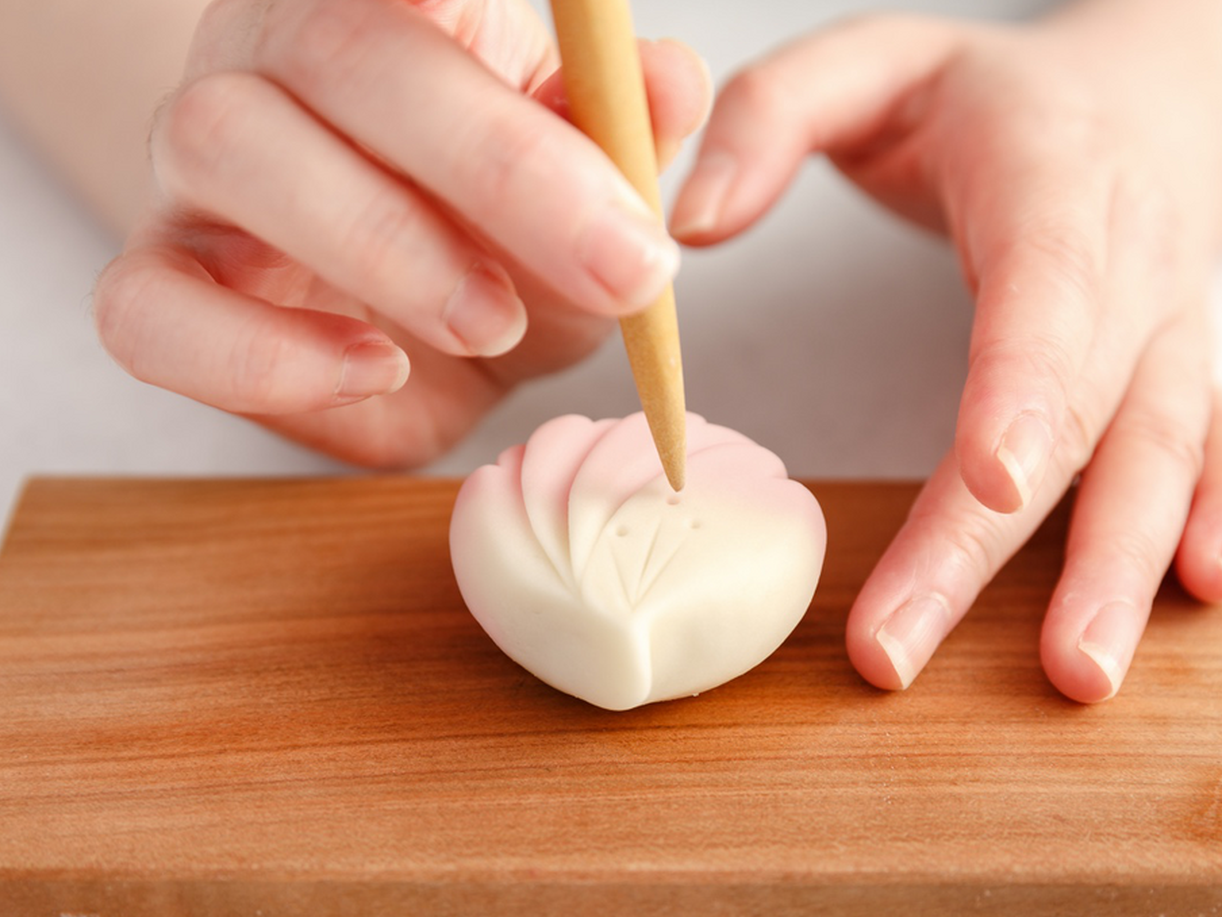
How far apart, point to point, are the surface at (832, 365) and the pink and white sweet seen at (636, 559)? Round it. Approx. 0.14m
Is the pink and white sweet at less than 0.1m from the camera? No
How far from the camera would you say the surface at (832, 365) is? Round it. Approx. 0.40m
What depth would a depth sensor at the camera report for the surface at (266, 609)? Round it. Approx. 0.30m
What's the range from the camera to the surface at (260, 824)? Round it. Approx. 0.27m
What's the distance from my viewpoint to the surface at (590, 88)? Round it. Approx. 0.25m
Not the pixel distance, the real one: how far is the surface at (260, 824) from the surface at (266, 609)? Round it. Approx. 0.05m
